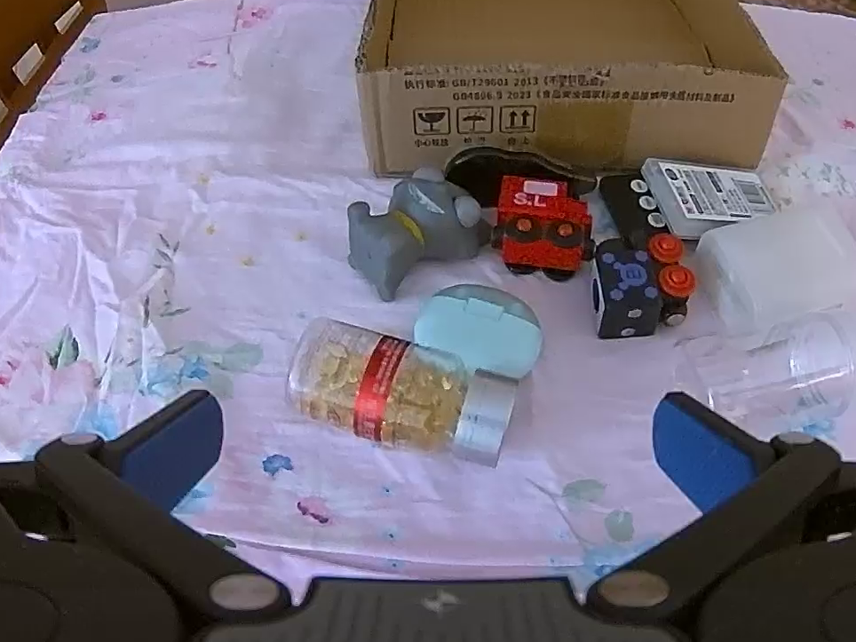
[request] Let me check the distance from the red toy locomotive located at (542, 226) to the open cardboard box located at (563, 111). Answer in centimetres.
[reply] Somewhere around 7.1 centimetres.
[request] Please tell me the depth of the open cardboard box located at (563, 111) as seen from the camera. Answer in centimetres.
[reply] It's roughly 35.9 centimetres from the lens.
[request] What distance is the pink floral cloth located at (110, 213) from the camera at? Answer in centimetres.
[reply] Roughly 37.4 centimetres from the viewpoint.
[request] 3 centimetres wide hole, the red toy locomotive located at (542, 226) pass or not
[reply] No
